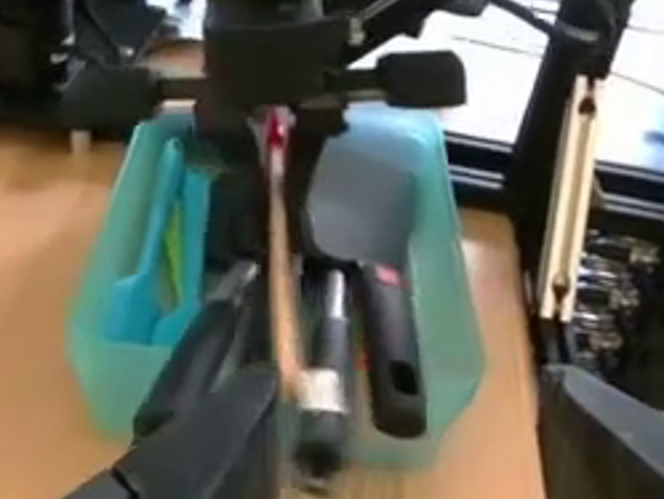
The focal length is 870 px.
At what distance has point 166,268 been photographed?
1.475ft

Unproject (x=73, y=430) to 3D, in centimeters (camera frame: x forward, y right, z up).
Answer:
(40.2, -12.1, -8.5)

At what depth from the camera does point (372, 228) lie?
0.510 m

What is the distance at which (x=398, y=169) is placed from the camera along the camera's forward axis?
554 mm

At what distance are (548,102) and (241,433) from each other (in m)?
0.510

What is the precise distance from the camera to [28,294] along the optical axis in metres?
0.469

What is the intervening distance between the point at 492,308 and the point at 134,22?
386 millimetres

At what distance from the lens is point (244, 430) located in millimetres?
84

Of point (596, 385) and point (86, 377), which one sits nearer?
point (596, 385)

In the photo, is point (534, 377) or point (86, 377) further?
point (534, 377)

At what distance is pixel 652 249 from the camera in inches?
24.23

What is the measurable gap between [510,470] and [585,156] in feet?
0.691

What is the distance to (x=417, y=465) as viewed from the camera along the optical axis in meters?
0.416

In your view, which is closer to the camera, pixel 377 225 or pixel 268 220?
pixel 268 220

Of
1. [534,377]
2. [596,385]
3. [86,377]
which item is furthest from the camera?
[534,377]

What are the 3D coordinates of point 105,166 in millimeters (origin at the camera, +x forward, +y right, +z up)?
(580, -153, 56)

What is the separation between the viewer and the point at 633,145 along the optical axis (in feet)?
8.549

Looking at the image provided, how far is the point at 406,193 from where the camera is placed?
54.0cm

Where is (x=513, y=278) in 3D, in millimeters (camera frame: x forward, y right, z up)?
(560, 117, -19)

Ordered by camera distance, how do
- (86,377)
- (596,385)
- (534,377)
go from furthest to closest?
1. (534,377)
2. (86,377)
3. (596,385)

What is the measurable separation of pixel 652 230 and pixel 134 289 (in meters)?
0.375

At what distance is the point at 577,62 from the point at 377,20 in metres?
0.127

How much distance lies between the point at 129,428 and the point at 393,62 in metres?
0.211
